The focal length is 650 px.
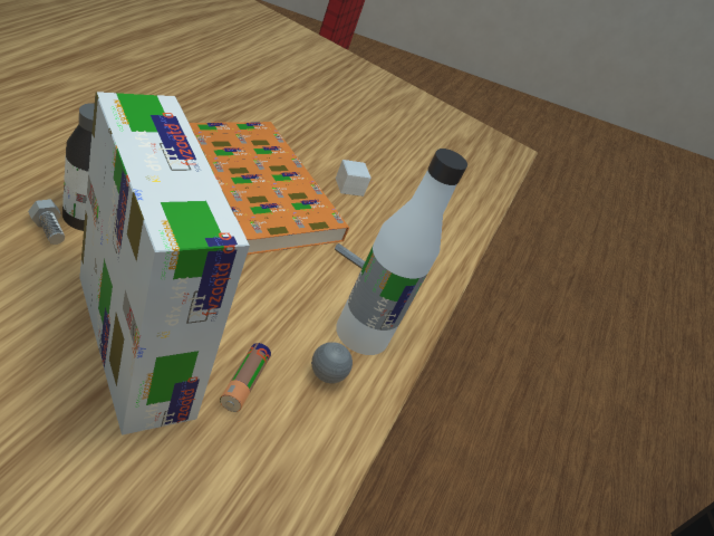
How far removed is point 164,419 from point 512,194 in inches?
27.33

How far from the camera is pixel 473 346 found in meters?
1.99

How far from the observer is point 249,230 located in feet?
2.39

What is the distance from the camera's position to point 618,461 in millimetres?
1840

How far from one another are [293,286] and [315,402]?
0.15 meters

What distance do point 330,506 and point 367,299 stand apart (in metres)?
0.20

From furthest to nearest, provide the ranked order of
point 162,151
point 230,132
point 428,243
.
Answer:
point 230,132
point 428,243
point 162,151

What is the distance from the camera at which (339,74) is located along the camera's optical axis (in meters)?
1.16

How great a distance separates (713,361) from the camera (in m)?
2.36

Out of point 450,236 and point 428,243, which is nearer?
point 428,243

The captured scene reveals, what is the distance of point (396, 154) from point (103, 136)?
0.59 m

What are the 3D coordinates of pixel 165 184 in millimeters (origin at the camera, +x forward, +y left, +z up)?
(449, 132, 57)

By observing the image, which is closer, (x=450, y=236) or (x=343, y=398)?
(x=343, y=398)

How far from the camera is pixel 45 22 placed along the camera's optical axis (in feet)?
3.13

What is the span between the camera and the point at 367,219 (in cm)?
86.3

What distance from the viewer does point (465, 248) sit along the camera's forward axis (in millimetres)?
890

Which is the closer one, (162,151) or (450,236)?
(162,151)

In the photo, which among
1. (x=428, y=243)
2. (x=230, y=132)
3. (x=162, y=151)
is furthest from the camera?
(x=230, y=132)

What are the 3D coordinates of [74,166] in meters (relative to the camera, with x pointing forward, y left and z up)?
(0.628, 0.273, 0.098)

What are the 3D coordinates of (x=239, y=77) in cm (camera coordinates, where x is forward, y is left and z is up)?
(102.7, 18.6, 30.0)

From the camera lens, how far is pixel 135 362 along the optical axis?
468mm

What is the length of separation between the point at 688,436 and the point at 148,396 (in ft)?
6.45

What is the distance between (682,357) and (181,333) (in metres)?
2.26
